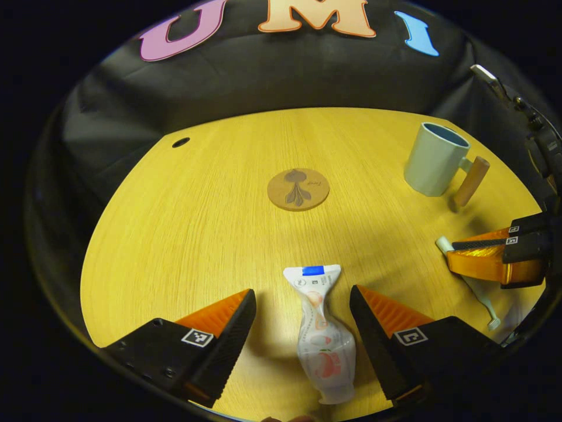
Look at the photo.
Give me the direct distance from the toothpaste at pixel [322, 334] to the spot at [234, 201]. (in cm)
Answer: Approximately 19.7 cm
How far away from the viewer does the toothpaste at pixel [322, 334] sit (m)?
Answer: Approximately 0.105 m
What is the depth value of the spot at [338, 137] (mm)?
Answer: Approximately 325 mm
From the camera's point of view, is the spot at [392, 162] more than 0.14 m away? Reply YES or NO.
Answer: YES
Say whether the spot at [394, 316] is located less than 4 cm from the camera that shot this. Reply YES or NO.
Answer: NO
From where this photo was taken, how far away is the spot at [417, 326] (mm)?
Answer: Approximately 59 mm
